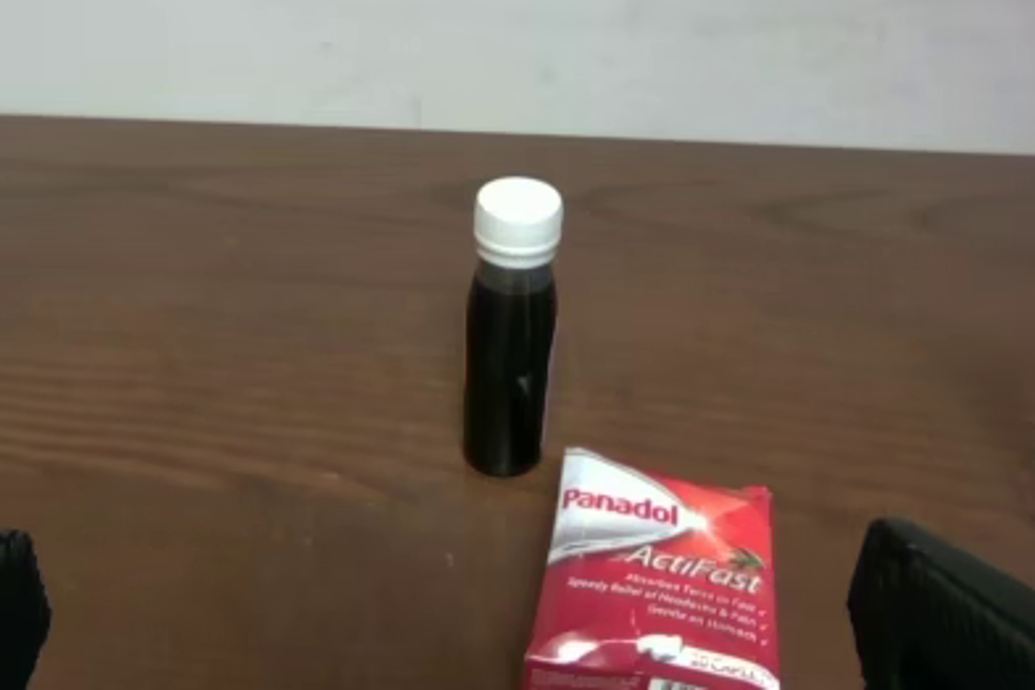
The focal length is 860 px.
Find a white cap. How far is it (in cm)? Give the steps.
Position in the image: (517, 206)
Edges: (518, 177), (518, 267)
Apparent size = 267 - 177 = 90 px
Actual size ≈ 3.2 cm
Distance from the camera = focal length * actual size / apparent size = 860 * 3.2 / 90 = 30.6 cm
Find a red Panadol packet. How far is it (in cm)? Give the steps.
Position in the image: (651, 654)
Edges: (543, 582), (776, 627)
Apparent size = sqrt((776 - 543)^2 + (627 - 582)^2) = 237 px
Actual size ≈ 6.6 cm
Distance from the camera = focal length * actual size / apparent size = 860 * 6.6 / 237 = 23.9 cm
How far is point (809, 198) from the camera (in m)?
0.534
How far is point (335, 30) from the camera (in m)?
0.584
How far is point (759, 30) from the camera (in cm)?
55.7
